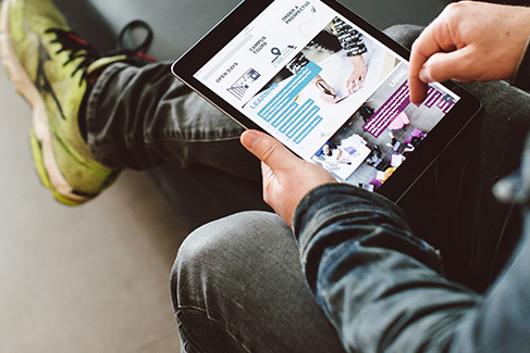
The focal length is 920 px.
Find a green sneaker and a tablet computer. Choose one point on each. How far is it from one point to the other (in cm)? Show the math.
Green sneaker: at (54, 90), depth ≈ 106.0 cm
Tablet computer: at (324, 86), depth ≈ 85.1 cm
Difference across the image ≈ 29.1 cm
Depth difference = 106.0 - 85.1 = 20.9 cm
Distance = √(difference across the image² + depth difference²) = √(29.1² + 20.9²) = 35.8 cm
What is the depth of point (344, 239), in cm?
67.1
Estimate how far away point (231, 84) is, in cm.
84.8
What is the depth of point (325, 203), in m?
0.70
